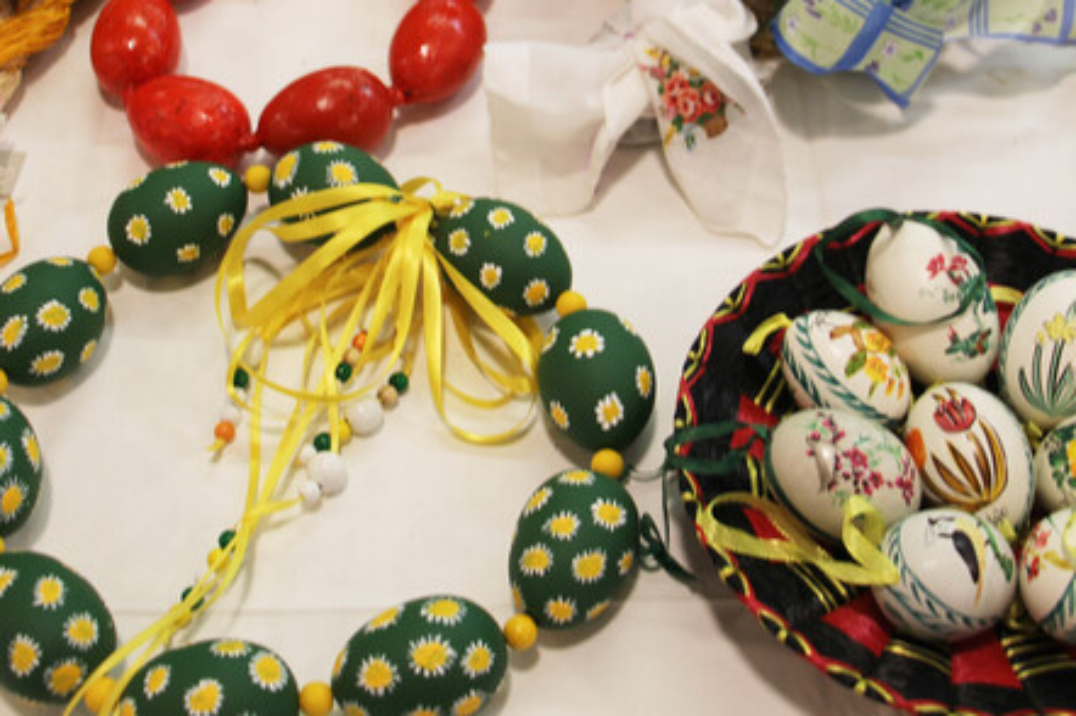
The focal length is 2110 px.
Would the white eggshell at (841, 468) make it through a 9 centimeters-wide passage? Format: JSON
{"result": true}

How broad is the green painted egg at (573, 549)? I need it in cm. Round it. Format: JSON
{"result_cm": 4}

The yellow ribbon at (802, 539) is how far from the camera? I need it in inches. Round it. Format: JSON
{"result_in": 29}

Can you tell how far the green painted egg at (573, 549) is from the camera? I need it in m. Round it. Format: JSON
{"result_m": 0.73}

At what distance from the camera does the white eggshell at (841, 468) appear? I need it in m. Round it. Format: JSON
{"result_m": 0.72}

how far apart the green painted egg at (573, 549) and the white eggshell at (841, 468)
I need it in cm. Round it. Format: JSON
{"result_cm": 10}

